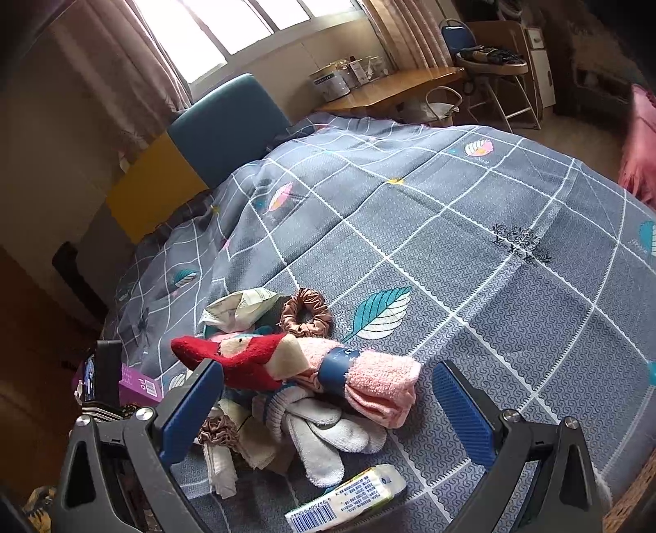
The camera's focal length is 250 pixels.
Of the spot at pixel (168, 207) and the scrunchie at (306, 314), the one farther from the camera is the spot at pixel (168, 207).
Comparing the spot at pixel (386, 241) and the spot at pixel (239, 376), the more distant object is the spot at pixel (386, 241).
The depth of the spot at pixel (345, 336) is 9.8 in.
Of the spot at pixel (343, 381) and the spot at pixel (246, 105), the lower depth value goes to the spot at pixel (343, 381).
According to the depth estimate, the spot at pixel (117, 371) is 6.1 in from the camera.
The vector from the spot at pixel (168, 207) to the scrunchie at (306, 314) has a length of 31.9 in.
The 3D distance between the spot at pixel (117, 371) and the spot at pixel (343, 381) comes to 7.8 in.
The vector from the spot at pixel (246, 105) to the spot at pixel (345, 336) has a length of 34.6 in.
